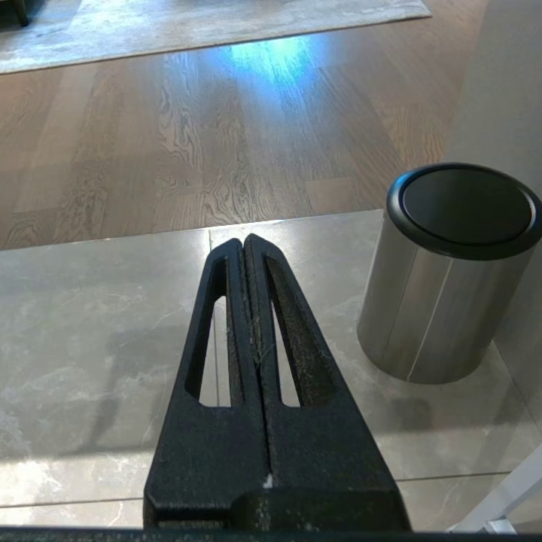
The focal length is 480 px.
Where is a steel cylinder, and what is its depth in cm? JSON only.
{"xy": [449, 271], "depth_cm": 63.9}
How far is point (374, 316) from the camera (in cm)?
80.7
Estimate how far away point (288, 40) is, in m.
1.715
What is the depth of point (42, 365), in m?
0.923
